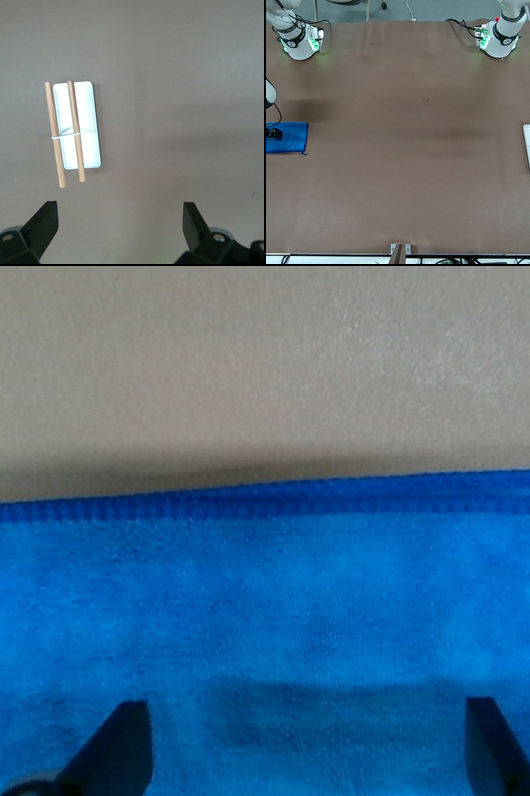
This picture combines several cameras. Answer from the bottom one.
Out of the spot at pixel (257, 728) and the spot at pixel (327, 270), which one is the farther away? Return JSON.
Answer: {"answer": "spot at pixel (257, 728)"}
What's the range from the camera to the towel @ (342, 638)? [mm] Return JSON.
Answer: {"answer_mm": 156}
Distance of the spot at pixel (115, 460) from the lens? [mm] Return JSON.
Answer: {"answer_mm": 159}
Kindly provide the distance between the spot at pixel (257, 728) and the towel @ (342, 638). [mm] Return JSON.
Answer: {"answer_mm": 37}
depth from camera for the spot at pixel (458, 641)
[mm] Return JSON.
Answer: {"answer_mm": 151}
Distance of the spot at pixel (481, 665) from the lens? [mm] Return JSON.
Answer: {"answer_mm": 152}
